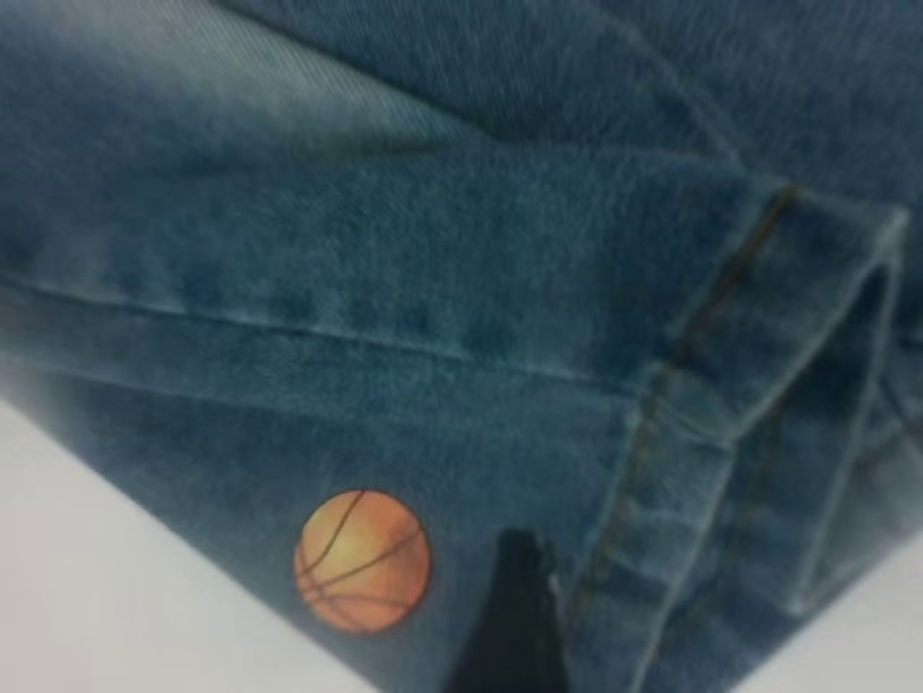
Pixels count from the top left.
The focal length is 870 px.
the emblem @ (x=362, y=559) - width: 36 mm.
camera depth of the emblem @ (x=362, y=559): 216 mm.
